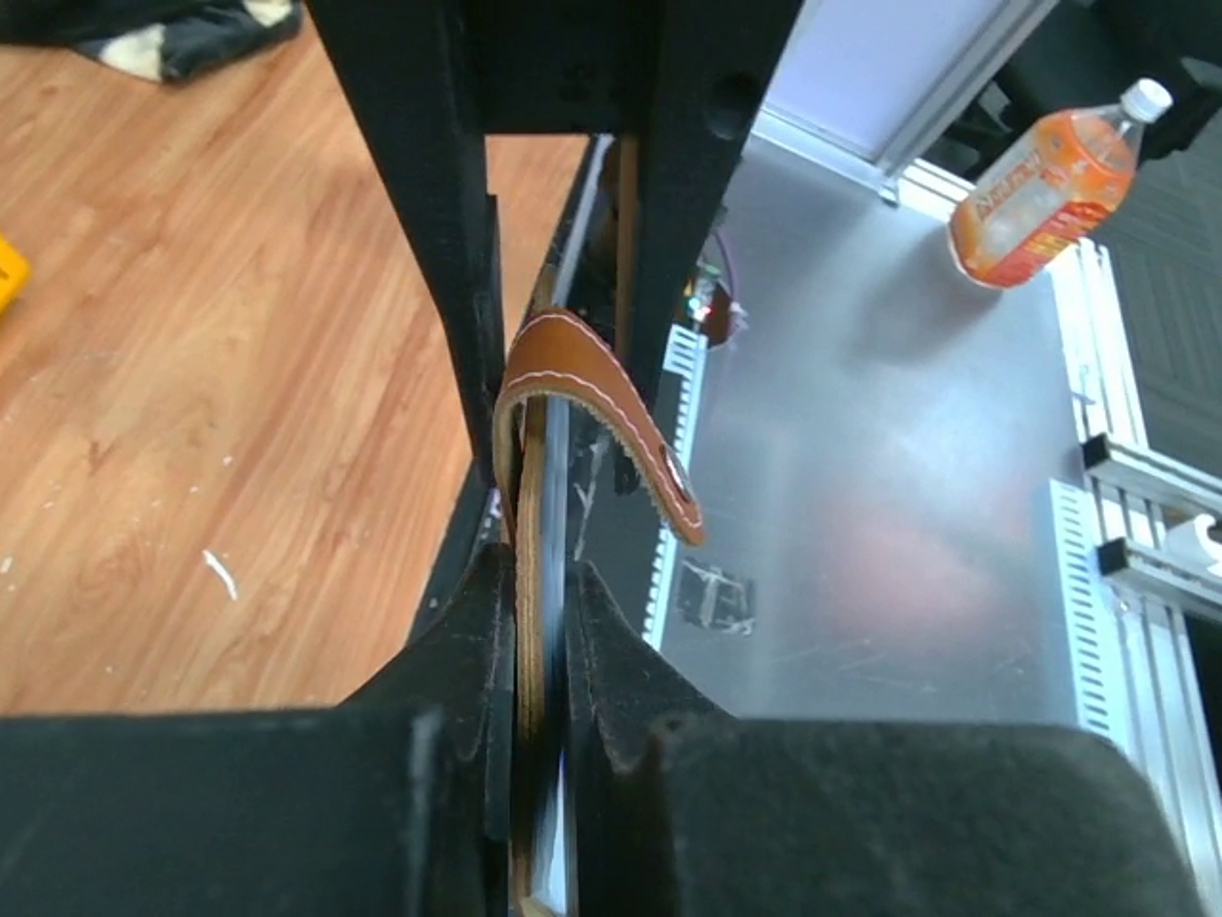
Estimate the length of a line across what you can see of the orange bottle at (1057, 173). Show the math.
Actual size ≈ 10.3 cm
Edges: (1022, 136), (1102, 220)
Size in pixels = √((1102 − 1022)² + (220 − 136)²) = 116 px
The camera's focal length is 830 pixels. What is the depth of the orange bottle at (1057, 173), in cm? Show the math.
Depth = focal length × actual size ÷ size in pixels = 830 × 10.3 ÷ 116 = 73.7 cm
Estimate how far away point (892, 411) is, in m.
0.694
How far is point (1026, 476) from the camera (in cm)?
71.0
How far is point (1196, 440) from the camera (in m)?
2.239
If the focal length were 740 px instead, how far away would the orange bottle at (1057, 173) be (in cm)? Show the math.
Depth = focal length × actual size ÷ size in pixels = 740 × 10.3 ÷ 116 = 65.7 cm
